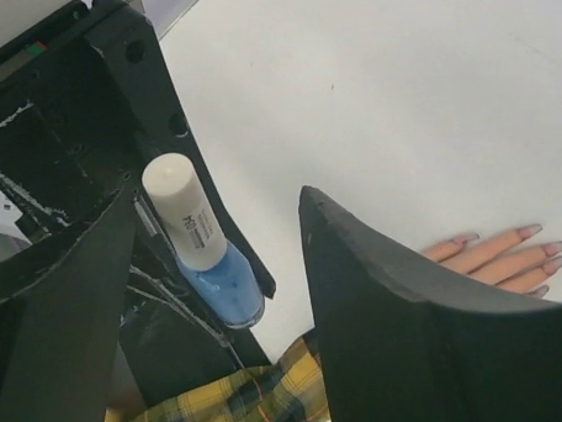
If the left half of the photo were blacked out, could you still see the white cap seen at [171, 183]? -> no
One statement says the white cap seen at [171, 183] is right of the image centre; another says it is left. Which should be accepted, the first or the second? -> the second
